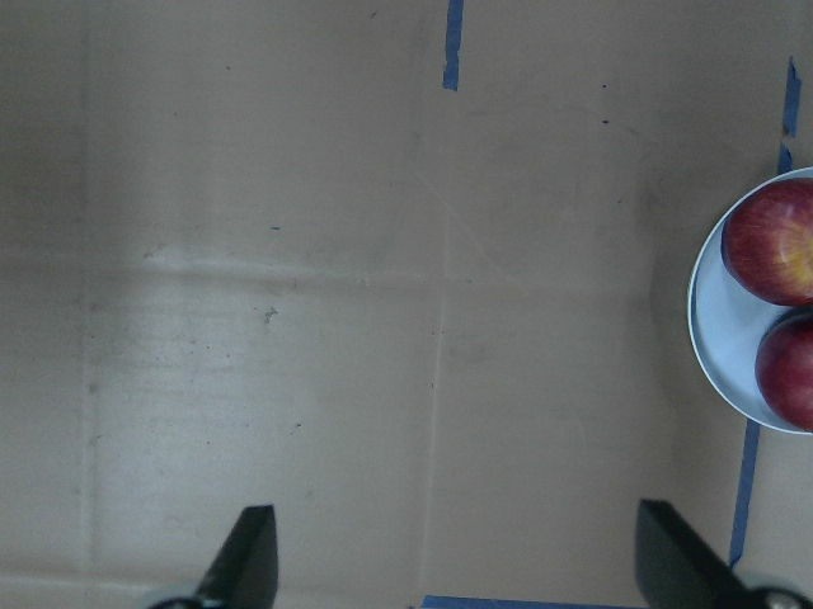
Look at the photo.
> Sliding the dark apple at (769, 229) straight sideways out of the frame, which way is the shorter trip, right or left?
right
> To centre the dark apple by extending the frame, which side should I extend, right or left?
right
